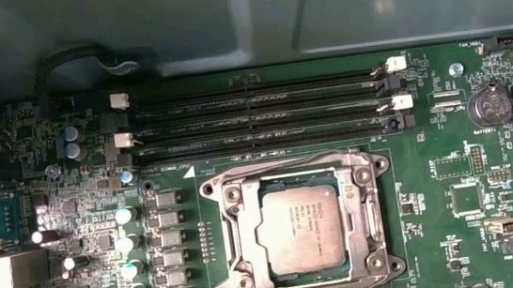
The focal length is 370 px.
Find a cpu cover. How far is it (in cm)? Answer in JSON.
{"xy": [365, 223], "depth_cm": 19.6}
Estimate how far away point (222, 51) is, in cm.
19.1
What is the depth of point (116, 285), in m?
0.196
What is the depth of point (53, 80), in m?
0.184
